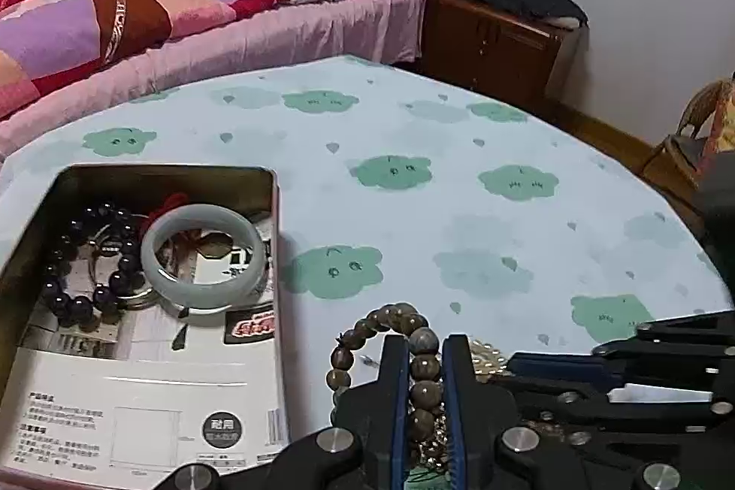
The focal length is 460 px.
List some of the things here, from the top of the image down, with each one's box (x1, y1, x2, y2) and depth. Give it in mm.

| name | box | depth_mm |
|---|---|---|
| pearl bracelet | [40, 203, 144, 331] | 248 |
| pale jade bangle | [141, 204, 266, 310] | 223 |

